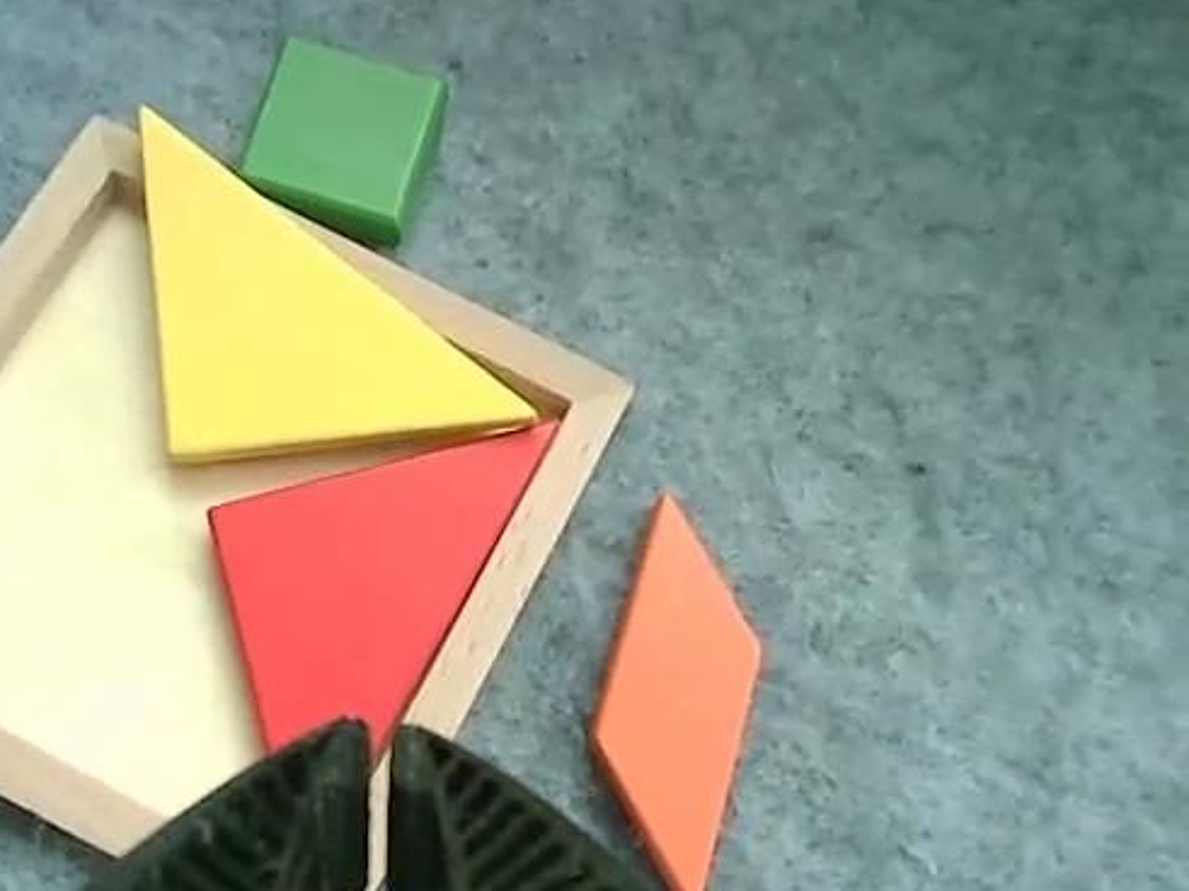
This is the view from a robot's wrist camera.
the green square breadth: 3.5 cm
